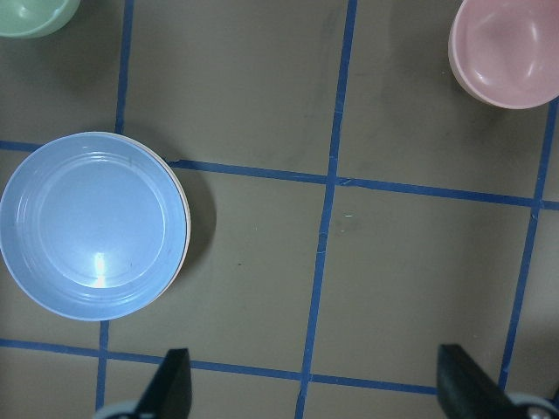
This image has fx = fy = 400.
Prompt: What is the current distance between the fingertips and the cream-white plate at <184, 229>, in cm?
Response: 31

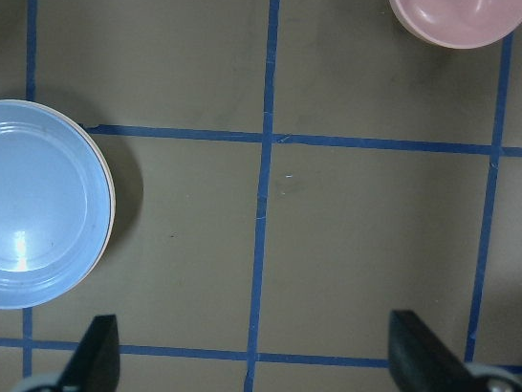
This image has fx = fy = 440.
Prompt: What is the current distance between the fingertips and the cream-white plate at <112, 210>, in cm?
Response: 30

